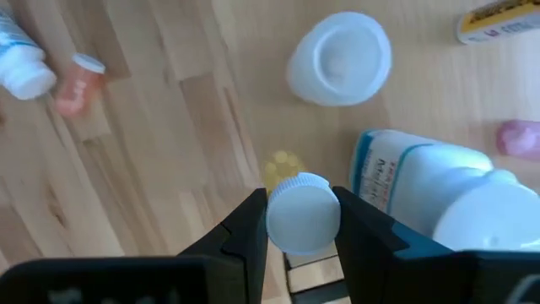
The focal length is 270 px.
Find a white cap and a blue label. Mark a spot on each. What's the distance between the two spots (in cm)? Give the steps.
White cap: at (301, 214), depth ≈ 9.0 cm
Blue label: at (380, 172), depth ≈ 12.3 cm
Offset in the image plane ≈ 4.0 cm
Depth offset = 12.3 - 9.0 = 3.3 cm
Total distance = √(offset in the image plane² + depth offset²) = √(4.0² + 3.3²) = 5.2 cm
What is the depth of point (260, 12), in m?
0.146
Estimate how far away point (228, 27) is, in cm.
14.6
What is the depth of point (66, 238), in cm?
31.9
